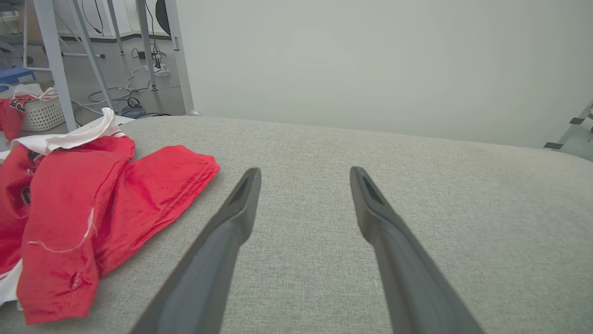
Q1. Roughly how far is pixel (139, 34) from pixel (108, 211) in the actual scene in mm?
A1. 3366 mm

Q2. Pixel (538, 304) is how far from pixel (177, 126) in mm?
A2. 531 mm

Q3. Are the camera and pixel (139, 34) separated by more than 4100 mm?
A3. no

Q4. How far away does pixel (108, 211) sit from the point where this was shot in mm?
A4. 198 mm

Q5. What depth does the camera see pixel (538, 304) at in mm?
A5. 195 mm

